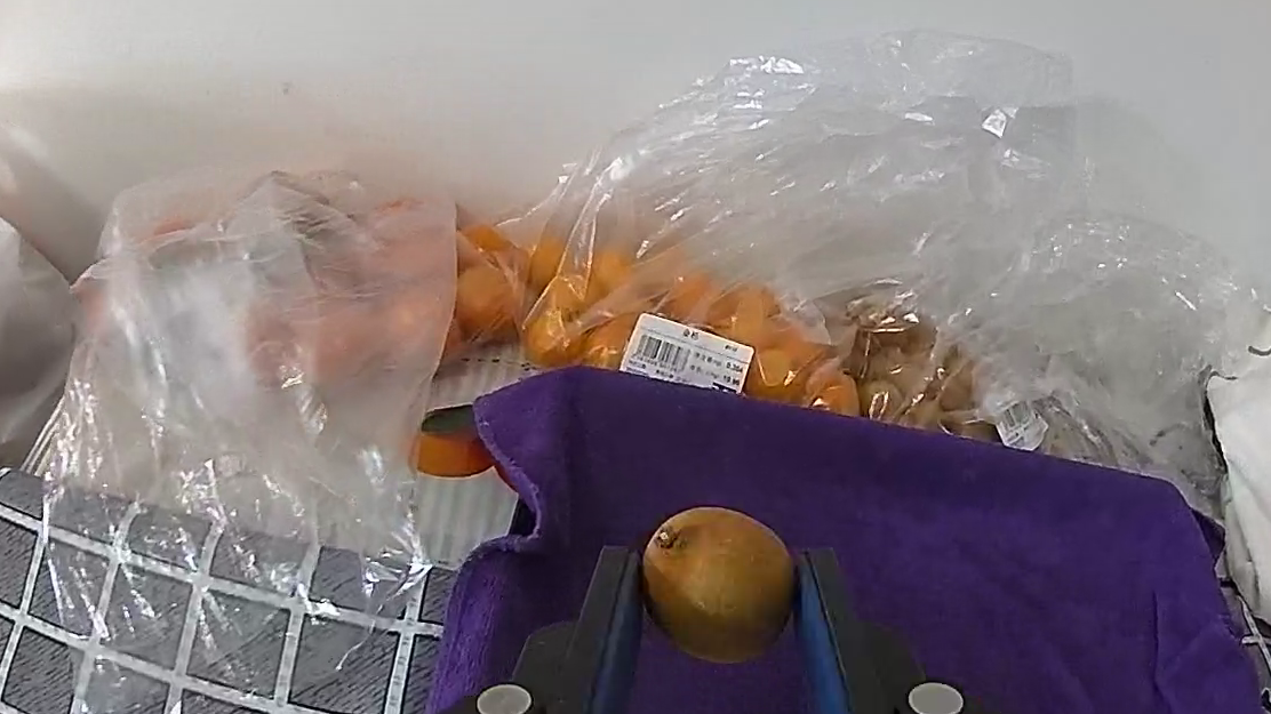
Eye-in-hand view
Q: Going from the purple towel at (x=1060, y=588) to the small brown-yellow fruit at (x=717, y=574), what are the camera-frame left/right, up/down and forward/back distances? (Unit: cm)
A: 16.5 left, then 6.7 up, then 19.2 back
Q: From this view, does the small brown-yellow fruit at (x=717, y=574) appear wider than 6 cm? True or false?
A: False
